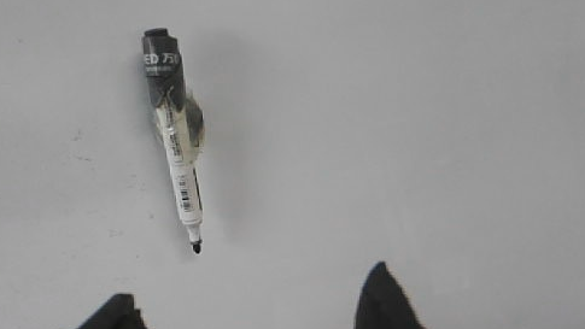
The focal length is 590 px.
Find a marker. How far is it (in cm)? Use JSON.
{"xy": [177, 113], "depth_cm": 32.7}
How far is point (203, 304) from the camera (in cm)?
39.8
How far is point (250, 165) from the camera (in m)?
0.367
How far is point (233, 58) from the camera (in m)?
0.343
